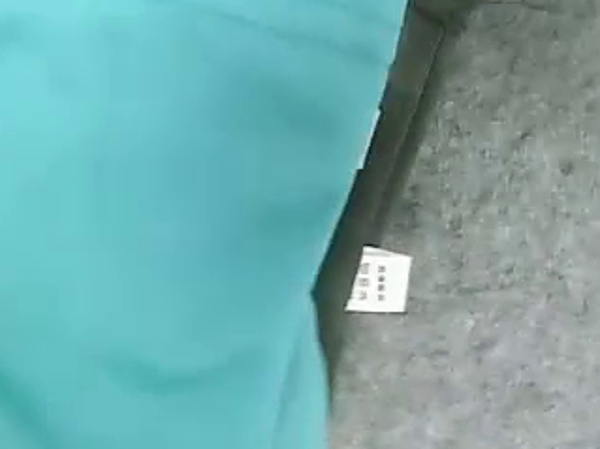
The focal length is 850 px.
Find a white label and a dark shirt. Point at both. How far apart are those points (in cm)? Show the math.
White label: pixel (382, 280), depth ~ 20.0 cm
Dark shirt: pixel (420, 68), depth ~ 19.3 cm
Difference in the image plane ~ 4.8 cm
Depth difference = 20.0 - 19.3 = 0.7 cm
Distance = sqrt(difference in the image plane**2 + depth difference**2) = sqrt(4.8**2 + 0.7**2) = 4.9 cm
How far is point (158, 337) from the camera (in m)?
0.19
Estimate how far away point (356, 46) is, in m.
0.18
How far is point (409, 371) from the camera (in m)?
0.23
